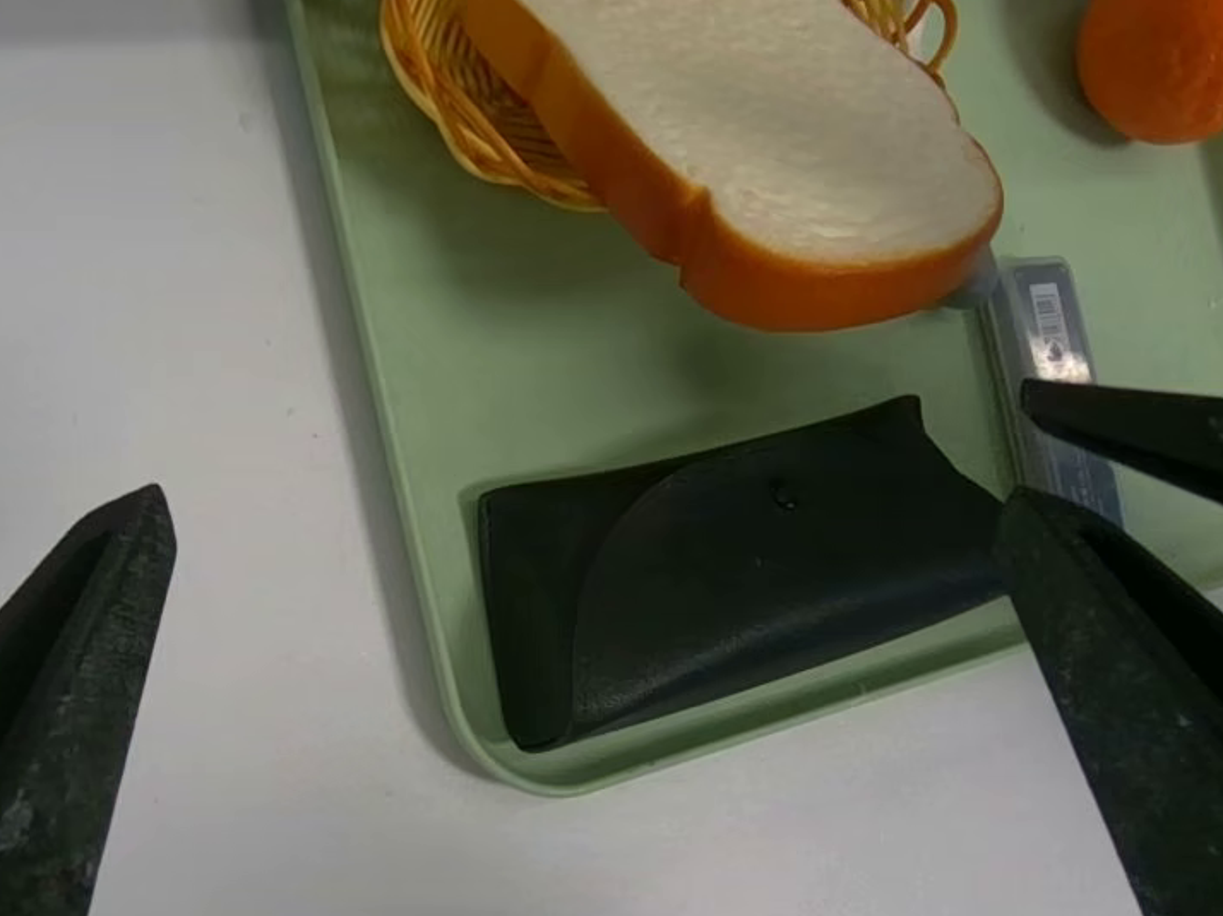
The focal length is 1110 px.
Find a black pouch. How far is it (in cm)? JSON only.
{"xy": [689, 576], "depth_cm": 29.5}
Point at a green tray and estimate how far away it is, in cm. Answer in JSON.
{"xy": [552, 365], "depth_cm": 32.8}
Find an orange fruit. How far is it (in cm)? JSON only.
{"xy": [1184, 65], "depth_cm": 38.1}
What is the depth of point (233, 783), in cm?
28.5
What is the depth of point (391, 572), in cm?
30.6
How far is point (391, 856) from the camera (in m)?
0.297
